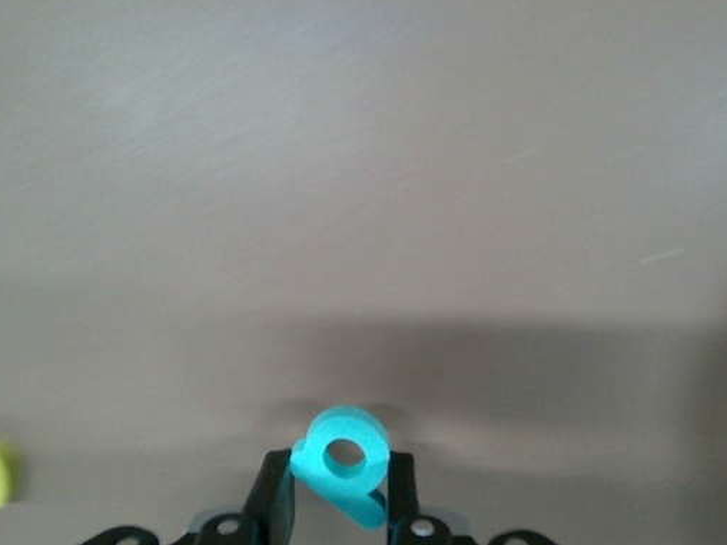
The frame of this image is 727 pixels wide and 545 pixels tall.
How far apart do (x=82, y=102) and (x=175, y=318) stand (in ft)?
0.234

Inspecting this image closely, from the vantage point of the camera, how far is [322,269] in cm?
17.3

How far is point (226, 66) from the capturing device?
16.9 centimetres

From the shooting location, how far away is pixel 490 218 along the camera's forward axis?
0.170 meters

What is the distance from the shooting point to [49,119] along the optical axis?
0.562 feet

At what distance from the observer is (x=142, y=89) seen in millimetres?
170

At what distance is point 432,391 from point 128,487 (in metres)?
0.104

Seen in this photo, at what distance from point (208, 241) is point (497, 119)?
96 mm

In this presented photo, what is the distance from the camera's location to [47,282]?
0.176 meters

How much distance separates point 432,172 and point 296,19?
0.061 m

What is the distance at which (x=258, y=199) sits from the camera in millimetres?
172

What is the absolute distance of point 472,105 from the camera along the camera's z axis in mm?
168

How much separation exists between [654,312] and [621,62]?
77mm

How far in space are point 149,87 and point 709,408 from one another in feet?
0.660

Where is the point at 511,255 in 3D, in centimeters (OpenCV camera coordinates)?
(4.6, -0.5, 17.1)

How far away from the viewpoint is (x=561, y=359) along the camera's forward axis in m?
0.173

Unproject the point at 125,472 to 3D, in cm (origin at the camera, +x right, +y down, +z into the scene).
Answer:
(-7.8, 6.5, 18.0)

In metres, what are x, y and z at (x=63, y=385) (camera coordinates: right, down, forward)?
(-0.096, 0.036, 0.178)
